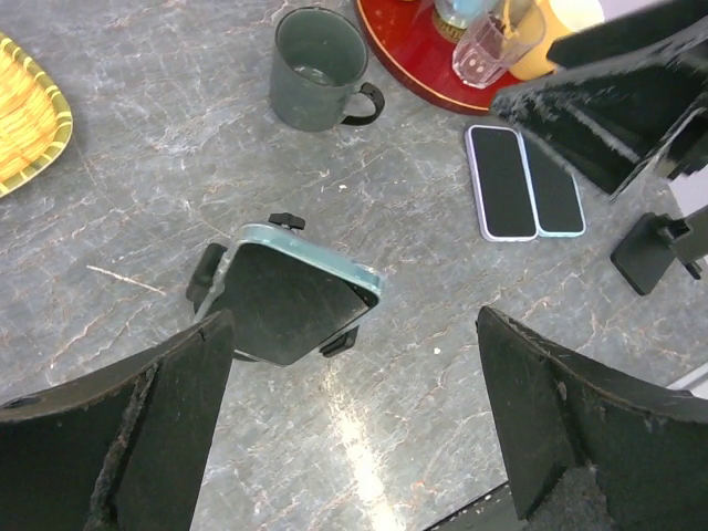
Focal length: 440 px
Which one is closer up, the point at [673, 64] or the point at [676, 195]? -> the point at [673, 64]
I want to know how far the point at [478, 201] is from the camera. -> 518 millimetres
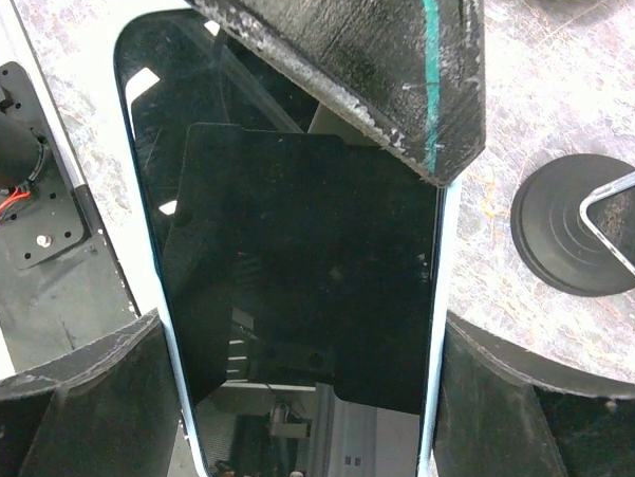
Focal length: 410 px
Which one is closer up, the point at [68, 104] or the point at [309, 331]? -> the point at [309, 331]
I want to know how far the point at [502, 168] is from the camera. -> 344 millimetres
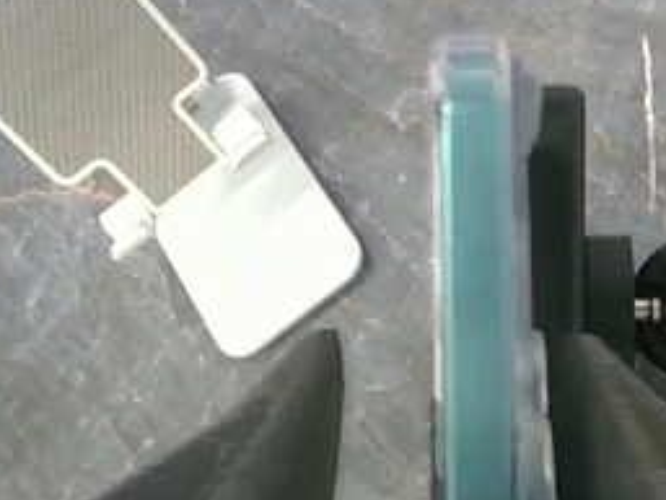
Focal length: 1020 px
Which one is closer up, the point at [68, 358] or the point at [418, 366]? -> the point at [418, 366]
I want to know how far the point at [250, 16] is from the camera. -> 443 millimetres
